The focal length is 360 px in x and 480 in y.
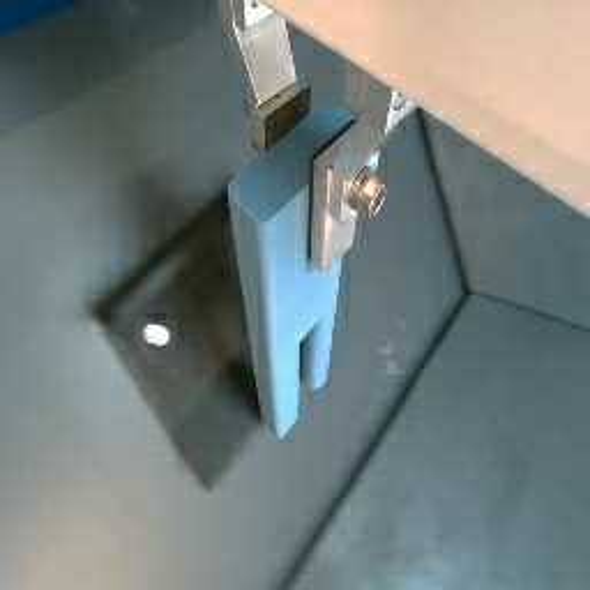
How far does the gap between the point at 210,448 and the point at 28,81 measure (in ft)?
0.616

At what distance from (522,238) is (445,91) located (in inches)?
15.29

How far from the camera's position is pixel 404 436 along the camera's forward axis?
347mm

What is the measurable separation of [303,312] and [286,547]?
19.7cm

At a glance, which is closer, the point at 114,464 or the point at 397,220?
the point at 114,464

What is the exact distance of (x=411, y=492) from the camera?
32.6 cm

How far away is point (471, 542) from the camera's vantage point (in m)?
0.313

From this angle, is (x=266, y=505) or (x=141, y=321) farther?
(x=266, y=505)

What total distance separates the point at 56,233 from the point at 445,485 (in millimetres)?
345

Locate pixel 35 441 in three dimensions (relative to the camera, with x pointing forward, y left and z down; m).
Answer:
(0.200, 0.142, 0.062)

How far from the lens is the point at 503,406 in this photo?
1.200ft

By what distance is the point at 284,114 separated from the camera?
142mm

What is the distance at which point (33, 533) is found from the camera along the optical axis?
0.661ft

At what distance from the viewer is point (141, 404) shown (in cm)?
23.1

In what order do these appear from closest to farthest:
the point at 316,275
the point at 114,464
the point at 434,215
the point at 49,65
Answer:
the point at 316,275 → the point at 49,65 → the point at 114,464 → the point at 434,215

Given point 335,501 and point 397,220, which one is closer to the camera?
point 335,501

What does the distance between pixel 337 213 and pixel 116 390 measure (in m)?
0.168

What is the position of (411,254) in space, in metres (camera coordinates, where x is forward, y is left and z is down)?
(0.374, -0.128, -0.031)

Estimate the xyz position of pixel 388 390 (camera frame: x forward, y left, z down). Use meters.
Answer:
(0.362, -0.101, 0.072)

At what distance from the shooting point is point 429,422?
0.354 meters

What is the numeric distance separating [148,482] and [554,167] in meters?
0.247

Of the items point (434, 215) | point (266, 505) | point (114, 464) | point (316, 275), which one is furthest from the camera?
point (434, 215)

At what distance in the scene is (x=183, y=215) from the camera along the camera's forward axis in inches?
9.52
